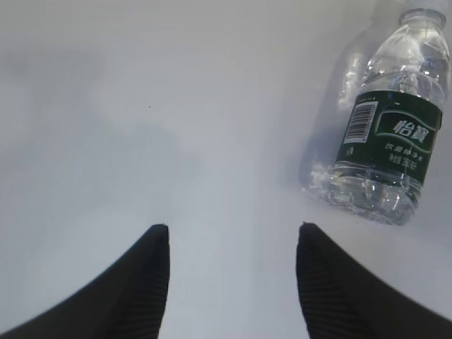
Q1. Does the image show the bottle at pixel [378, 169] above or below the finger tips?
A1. above

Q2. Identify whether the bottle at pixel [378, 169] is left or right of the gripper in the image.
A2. right

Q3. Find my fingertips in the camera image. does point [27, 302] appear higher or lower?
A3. lower

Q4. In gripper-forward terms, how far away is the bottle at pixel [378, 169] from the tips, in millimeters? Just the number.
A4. 111

